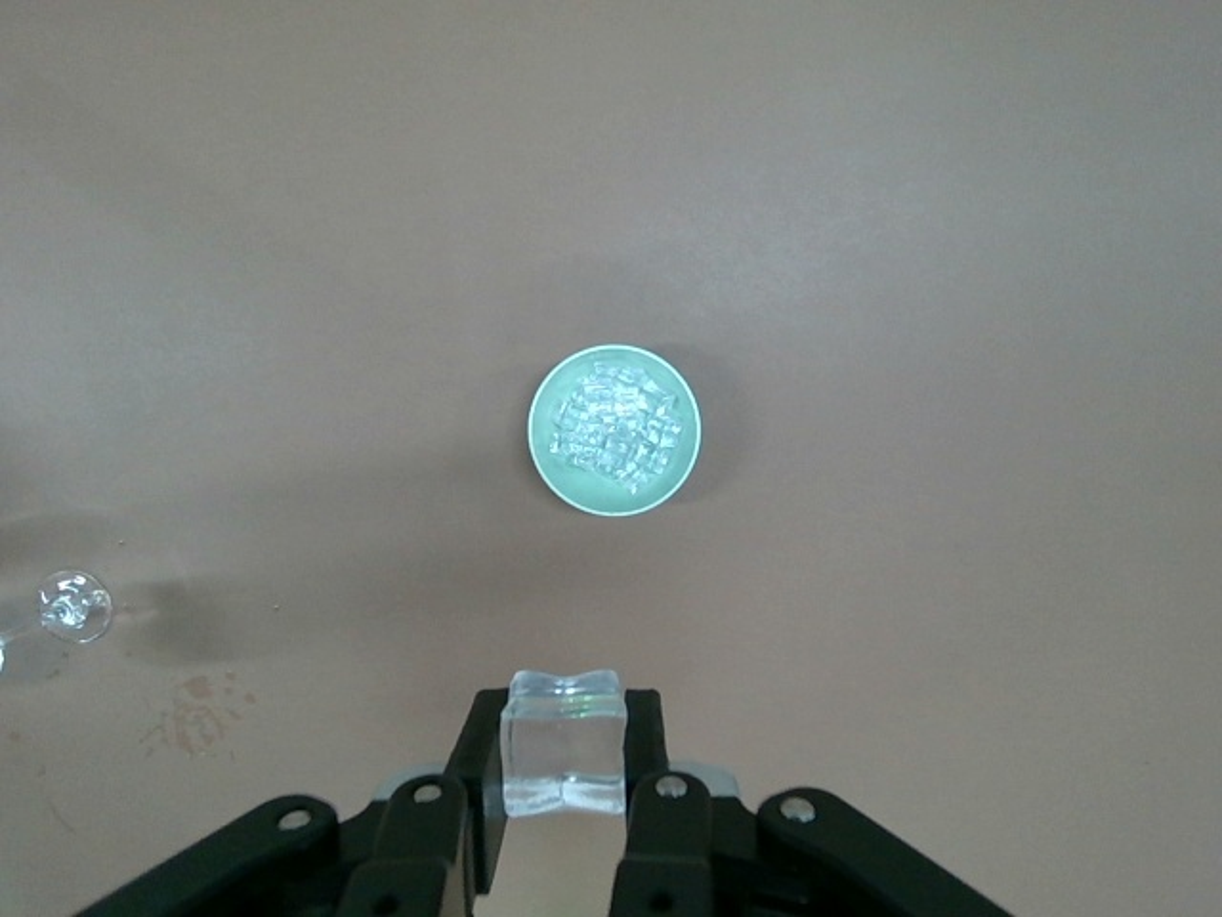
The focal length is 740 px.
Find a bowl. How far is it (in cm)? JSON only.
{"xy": [583, 488], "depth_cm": 60.0}
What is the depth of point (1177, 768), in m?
0.648
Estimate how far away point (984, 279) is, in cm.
58.8
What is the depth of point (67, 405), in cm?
64.2
